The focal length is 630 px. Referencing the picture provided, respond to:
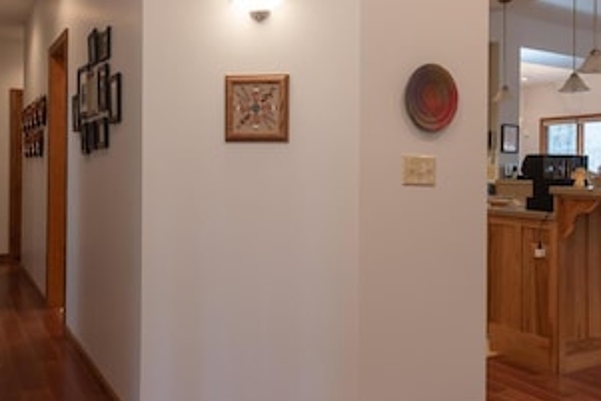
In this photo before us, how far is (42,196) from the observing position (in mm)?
5405

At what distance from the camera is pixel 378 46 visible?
239 centimetres

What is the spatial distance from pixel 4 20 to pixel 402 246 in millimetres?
5857

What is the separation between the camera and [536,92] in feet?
37.6

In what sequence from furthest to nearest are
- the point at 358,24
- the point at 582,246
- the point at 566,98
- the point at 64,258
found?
the point at 566,98 → the point at 64,258 → the point at 582,246 → the point at 358,24

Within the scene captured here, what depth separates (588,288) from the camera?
3.48m

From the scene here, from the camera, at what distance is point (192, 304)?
263cm

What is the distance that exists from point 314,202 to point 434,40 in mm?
825

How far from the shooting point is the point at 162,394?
2.69 meters

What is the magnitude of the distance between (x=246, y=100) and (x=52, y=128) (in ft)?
9.71

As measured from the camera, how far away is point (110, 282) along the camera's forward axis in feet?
10.7

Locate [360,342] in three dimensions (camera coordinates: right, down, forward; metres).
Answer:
(0.24, 0.54, 2.43)

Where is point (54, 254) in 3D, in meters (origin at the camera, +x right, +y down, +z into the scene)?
(-1.85, 0.40, 5.12)

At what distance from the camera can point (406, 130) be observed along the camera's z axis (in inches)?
97.4

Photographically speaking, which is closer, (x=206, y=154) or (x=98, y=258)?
(x=206, y=154)

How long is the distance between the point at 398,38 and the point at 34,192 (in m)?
4.37

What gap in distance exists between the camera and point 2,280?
6476 mm

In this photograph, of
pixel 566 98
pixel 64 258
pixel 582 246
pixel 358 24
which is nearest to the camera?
pixel 358 24

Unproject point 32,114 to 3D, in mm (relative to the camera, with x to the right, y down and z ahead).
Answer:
(-2312, -766, 5810)

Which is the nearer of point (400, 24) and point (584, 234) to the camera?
point (400, 24)

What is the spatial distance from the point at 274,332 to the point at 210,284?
32cm

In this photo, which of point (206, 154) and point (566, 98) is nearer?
point (206, 154)

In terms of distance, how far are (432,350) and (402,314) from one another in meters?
0.23
